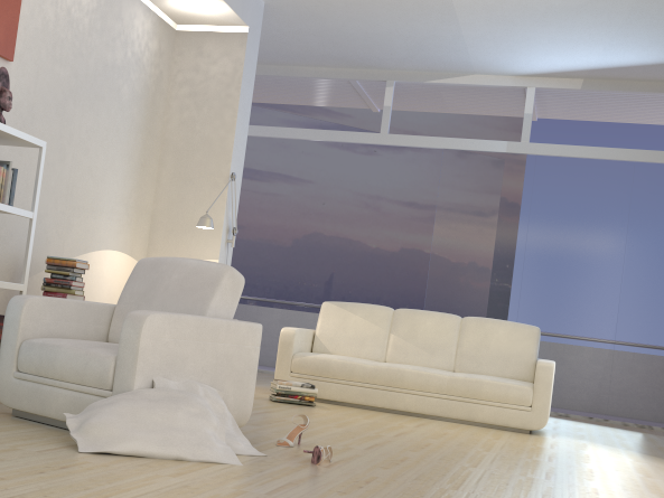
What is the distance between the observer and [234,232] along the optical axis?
9049mm

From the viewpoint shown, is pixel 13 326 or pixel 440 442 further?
pixel 440 442

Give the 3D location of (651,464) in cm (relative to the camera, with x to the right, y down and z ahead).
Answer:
(201, 137, 647)

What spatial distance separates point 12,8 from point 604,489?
15.4ft

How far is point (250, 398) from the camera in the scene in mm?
4777

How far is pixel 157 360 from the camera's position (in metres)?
4.19

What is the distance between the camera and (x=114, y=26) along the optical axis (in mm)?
8023

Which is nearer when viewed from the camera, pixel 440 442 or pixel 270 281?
pixel 440 442

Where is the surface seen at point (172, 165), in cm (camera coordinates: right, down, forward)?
(-147, -78, 910)

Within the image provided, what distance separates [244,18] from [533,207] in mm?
3899

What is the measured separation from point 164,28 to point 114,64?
104 centimetres

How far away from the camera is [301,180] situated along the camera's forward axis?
16.3 meters

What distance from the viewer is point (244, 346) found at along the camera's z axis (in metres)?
4.70

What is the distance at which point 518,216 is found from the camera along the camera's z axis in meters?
10.9

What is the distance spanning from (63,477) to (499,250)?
8.27 m

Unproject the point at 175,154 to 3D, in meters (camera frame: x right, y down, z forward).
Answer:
(-1.45, -0.87, 9.11)

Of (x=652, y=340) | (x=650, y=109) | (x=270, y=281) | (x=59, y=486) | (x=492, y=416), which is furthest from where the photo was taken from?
(x=270, y=281)

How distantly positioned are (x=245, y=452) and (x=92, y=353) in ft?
2.63

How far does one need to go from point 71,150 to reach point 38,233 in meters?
0.75

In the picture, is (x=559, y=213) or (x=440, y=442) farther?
(x=559, y=213)

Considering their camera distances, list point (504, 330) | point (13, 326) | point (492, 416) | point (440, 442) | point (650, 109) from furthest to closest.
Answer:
1. point (650, 109)
2. point (504, 330)
3. point (492, 416)
4. point (440, 442)
5. point (13, 326)

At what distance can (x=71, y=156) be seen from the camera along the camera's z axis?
7513 mm

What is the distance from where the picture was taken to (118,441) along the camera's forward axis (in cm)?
379
